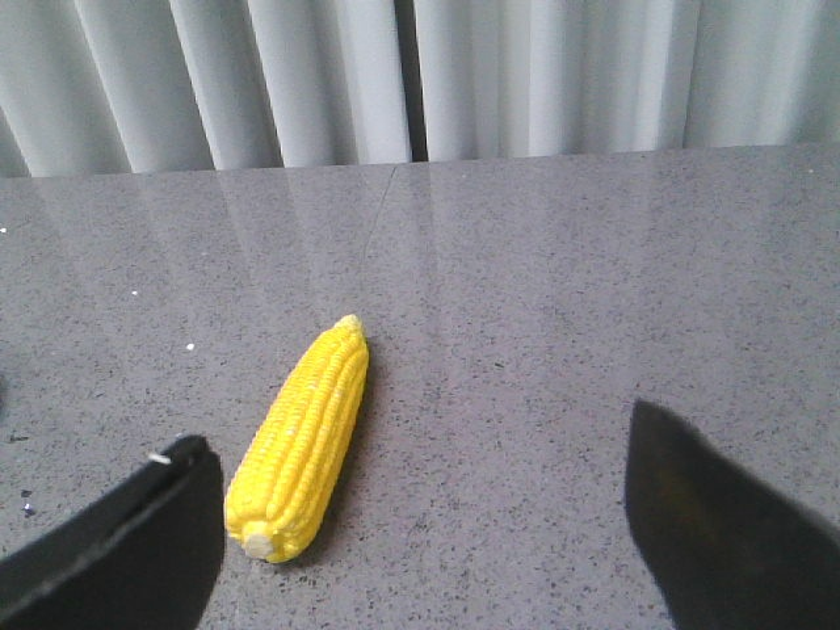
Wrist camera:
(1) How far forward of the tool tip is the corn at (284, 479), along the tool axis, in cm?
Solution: 16.4
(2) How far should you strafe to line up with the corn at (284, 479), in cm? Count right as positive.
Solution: -6.8
